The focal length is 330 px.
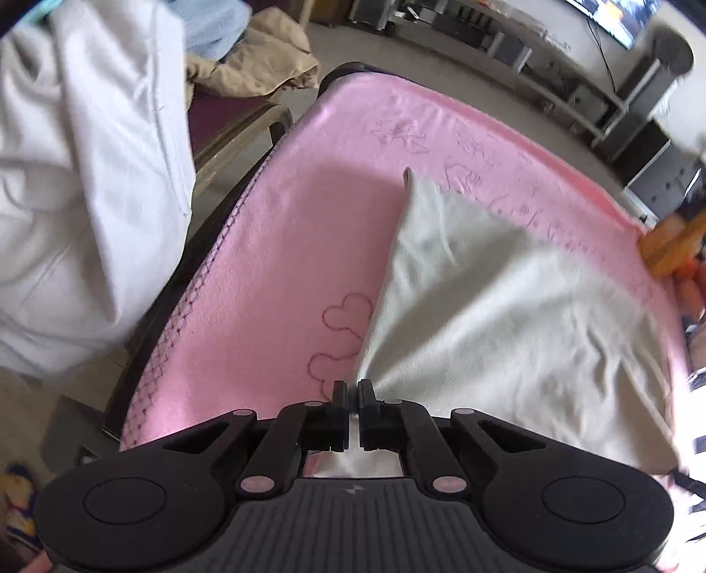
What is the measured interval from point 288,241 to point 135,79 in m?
0.15

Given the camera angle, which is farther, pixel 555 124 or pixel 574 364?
pixel 555 124

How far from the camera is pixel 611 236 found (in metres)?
0.40

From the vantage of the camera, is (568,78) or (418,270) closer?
(418,270)

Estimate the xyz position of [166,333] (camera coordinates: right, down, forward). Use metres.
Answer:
(-0.117, 0.013, 0.178)

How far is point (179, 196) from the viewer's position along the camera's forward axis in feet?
0.52

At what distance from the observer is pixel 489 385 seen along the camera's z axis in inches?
7.86

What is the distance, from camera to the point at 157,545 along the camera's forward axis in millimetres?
38

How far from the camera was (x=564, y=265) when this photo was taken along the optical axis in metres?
0.29

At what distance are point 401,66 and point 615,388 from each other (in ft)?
5.79

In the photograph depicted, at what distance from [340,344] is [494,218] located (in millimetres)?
181

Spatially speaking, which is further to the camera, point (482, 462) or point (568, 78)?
point (568, 78)

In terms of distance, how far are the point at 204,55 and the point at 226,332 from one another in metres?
0.22

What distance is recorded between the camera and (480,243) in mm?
251

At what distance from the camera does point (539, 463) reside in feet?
0.20

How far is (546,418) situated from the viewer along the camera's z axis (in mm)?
211

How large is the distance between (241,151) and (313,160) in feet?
0.23

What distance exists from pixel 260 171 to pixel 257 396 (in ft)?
0.62

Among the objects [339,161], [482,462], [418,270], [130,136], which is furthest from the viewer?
[339,161]

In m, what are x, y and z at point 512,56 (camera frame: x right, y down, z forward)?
(0.955, -1.571, 1.401)

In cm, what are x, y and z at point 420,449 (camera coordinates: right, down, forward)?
(1.6, 3.4, 7.5)

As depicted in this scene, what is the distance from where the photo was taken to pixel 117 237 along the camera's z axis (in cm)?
12.5

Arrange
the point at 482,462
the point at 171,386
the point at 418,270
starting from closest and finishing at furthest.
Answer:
the point at 482,462
the point at 171,386
the point at 418,270
